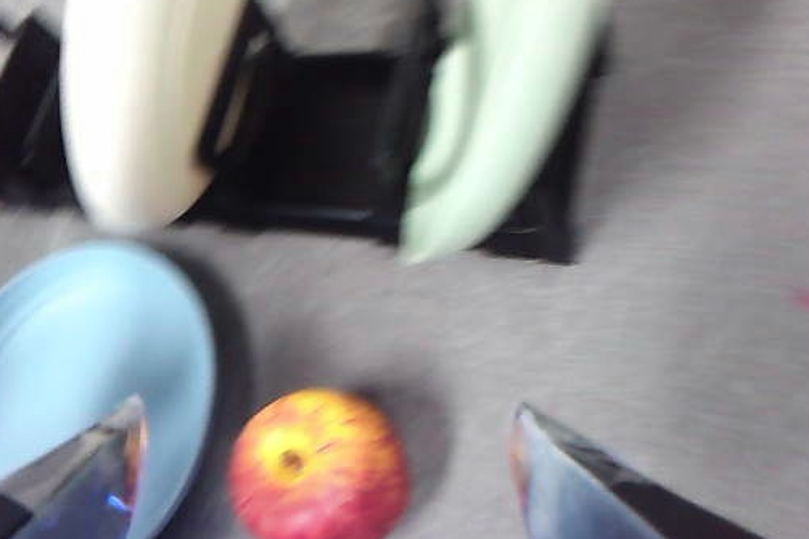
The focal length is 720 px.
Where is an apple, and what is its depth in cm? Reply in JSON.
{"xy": [320, 473], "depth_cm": 28.2}
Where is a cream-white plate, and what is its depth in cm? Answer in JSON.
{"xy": [148, 53], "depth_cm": 28.5}
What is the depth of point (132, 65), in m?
0.281
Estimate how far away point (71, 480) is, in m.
0.099
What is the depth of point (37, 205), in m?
0.495
